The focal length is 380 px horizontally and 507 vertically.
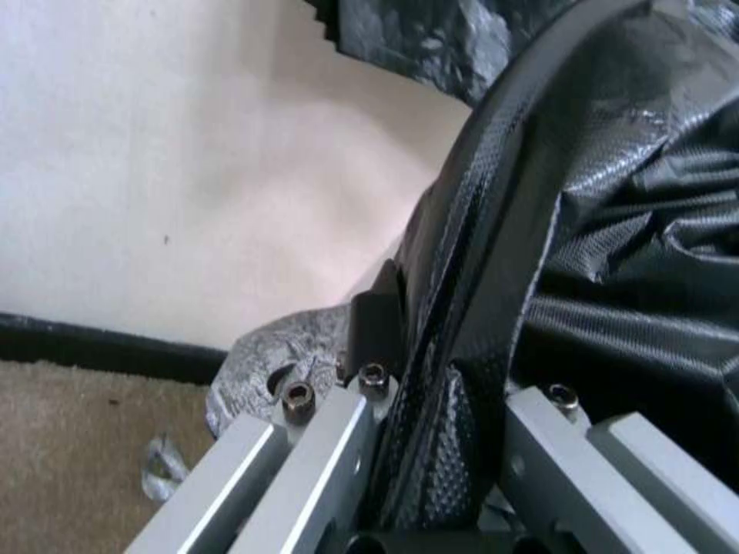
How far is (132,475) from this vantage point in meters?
0.394

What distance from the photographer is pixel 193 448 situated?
16.99 inches

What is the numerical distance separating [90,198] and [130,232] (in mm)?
37

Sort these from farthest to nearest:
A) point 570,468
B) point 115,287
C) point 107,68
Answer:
point 115,287, point 107,68, point 570,468

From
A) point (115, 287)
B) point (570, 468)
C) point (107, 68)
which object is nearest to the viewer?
point (570, 468)

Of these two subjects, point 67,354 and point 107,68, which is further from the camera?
point 67,354

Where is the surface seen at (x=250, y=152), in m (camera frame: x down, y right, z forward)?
(-0.080, -0.103, 0.321)

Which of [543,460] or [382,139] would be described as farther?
[382,139]

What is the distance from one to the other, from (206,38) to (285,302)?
0.705 feet

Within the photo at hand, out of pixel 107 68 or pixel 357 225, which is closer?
pixel 107 68

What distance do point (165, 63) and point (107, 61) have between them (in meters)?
0.038

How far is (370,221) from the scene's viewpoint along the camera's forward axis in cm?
38.3

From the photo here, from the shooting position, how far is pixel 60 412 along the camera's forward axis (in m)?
0.393

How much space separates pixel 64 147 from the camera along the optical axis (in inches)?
11.34

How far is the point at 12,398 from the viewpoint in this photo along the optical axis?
38.0 cm

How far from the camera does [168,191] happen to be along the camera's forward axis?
12.78 inches

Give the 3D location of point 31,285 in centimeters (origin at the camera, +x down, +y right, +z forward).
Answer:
(0.6, -31.9, 34.7)

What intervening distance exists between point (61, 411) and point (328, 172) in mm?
344

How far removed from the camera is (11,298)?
0.350 meters

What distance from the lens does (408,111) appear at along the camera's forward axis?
329 mm

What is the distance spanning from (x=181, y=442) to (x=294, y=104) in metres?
0.317

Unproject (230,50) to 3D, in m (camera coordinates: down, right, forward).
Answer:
(-0.126, -0.104, 0.276)

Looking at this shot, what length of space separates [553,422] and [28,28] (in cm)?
34.6
